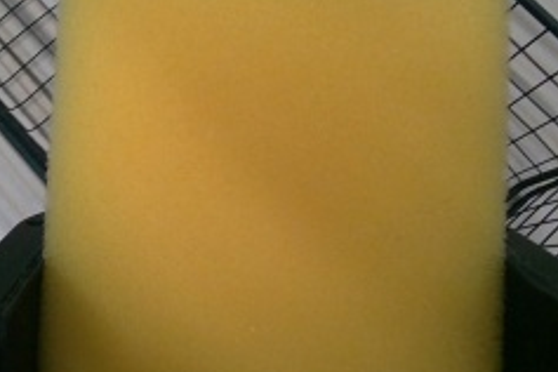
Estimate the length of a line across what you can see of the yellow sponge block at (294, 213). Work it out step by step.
Physical size ~ 6.5 cm
Edges: (51, 205), (503, 220)
Apparent size = sqrt((503 - 51)**2 + (220 - 205)**2) = 452 px
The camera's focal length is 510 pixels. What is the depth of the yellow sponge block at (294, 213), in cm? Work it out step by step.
Depth = focal length * physical size / apparent size = 510 * 6.5 / 452 = 7.3 cm
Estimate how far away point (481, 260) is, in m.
0.07
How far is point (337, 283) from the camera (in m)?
0.07
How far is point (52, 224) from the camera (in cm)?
7.4
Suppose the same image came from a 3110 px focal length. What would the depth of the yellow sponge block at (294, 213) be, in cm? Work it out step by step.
Depth = focal length * physical size / apparent size = 3110 * 6.5 / 452 = 44.7 cm
